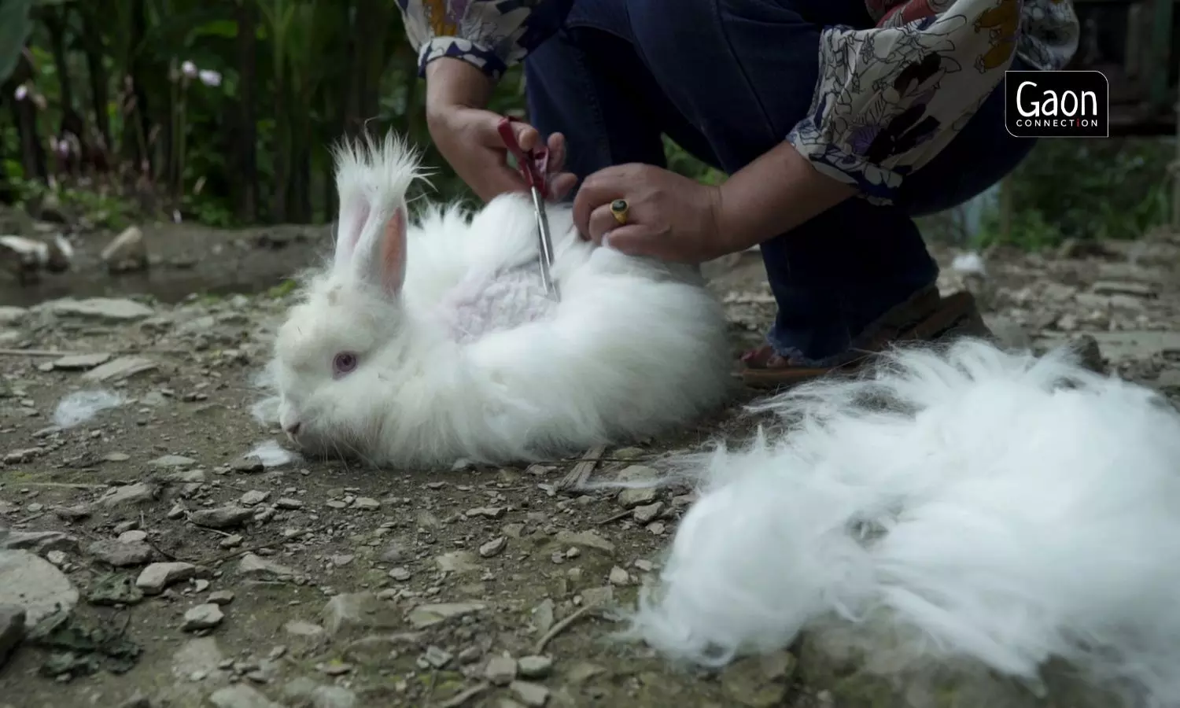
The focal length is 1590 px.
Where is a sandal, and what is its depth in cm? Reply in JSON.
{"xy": [875, 339], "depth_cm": 123.5}
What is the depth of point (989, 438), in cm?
92.7
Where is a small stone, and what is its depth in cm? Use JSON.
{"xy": [99, 309], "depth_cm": 154.4}
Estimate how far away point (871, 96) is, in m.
1.063
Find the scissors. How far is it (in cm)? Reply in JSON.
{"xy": [540, 193], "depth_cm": 120.9}
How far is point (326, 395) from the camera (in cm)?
108.4
